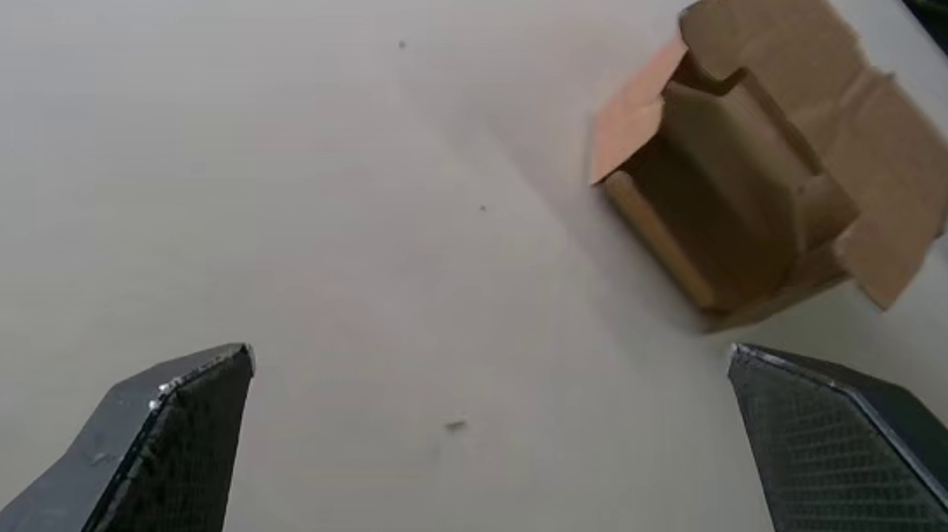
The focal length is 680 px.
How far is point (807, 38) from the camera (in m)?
0.230
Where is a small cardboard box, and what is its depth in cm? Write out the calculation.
Location: (693, 159)
Edges: (663, 263), (886, 74)
Size in the image = sqrt((886 - 663)^2 + (263 - 74)^2) = 292 px
Actual size ≈ 10.6 cm
Depth = focal length * actual size / size in the image = 680 * 10.6 / 292 = 24.7 cm
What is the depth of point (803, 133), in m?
0.209
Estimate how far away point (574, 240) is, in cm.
22.5
